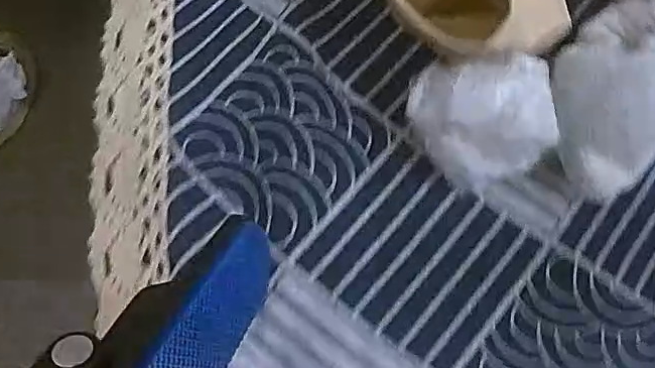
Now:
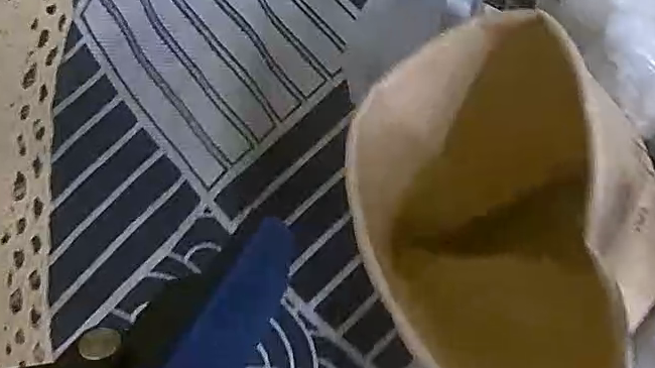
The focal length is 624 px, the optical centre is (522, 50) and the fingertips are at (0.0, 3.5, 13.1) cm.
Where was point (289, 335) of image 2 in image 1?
[332, 102]
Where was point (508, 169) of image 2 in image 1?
out of view
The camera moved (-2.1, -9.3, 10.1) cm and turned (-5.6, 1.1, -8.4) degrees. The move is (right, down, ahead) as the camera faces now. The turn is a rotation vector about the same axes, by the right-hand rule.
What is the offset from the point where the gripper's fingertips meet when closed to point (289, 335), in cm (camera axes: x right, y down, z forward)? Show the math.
In image 1: (332, 102)
Lens distortion: too large to triangulate
Estimated depth ~ 15.0 cm
Right of the camera ~ -6.4 cm
Down from the camera ~ 7.8 cm
Offset = (right, down, depth) - fingertips = (-6.4, 7.8, 15.0) - (0.0, 3.5, 13.1) = (-6.4, 4.3, 1.9) cm
Would closing now pinch that exact spot? no
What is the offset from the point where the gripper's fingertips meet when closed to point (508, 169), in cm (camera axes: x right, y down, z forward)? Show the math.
In image 1: out of view, so can't triangulate
Estimated depth ~ 13.3 cm
Right of the camera = (x - centre x) * depth / focal length = (508 - 522) * 13.3 / 624 = -0.3 cm
Down from the camera = (y - centre y) * depth / focal length = (169 - 50) * 13.3 / 624 = 2.5 cm
Offset = (right, down, depth) - fingertips = (-0.3, 2.5, 13.3) - (0.0, 3.5, 13.1) = (-0.3, -1.0, 0.2) cm
Would closing now pinch that exact spot? yes
